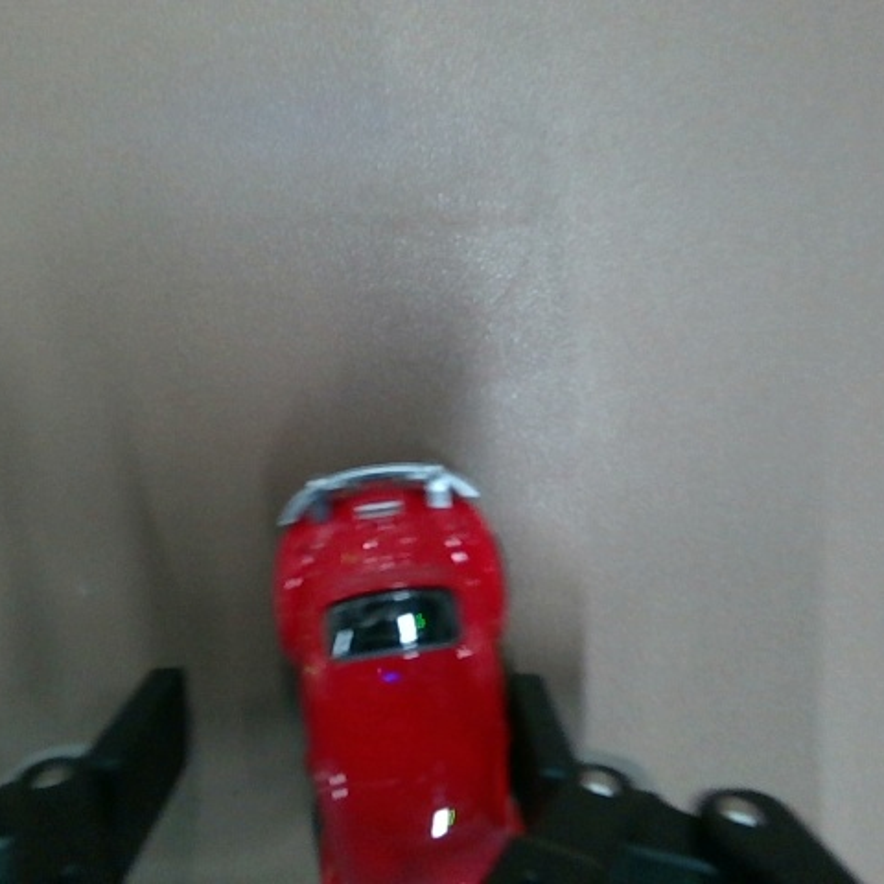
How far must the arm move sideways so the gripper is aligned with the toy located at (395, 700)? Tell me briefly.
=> From here, 1.0 centimeters right.
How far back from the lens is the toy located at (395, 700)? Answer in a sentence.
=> I'd say 12.5 centimeters.
